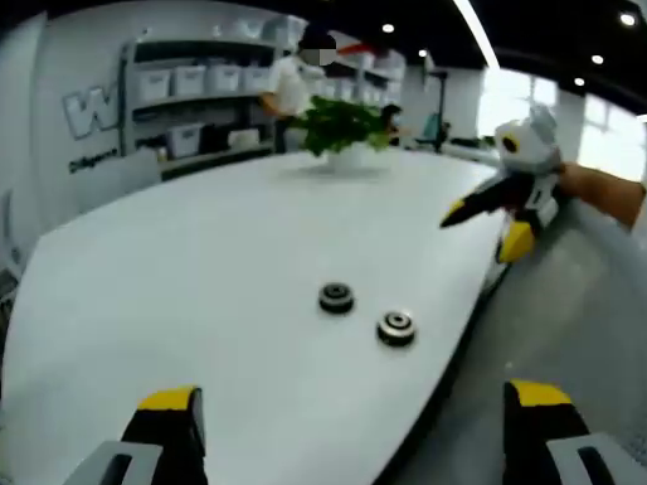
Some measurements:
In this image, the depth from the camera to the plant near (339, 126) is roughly 34.2 inches.
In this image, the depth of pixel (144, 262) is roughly 16.2 inches.
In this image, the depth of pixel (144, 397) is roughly 7.4 inches.
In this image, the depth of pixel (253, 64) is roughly 95.2 inches.
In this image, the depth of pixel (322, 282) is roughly 14.3 inches.
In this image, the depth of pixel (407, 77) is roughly 175.1 inches.
